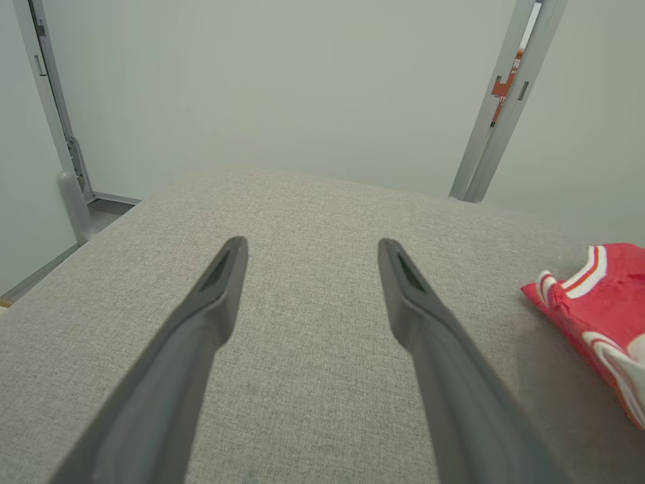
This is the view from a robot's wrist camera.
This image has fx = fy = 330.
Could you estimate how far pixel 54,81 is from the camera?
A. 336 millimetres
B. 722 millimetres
B
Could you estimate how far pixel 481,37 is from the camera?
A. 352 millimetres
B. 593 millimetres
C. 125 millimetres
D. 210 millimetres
B
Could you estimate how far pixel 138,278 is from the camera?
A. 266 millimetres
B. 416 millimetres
A
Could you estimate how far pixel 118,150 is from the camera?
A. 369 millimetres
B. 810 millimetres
B
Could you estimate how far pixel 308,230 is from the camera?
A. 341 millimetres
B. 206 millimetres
A
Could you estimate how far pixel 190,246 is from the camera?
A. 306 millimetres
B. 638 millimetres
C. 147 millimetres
A
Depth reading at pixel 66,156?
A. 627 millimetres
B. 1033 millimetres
A
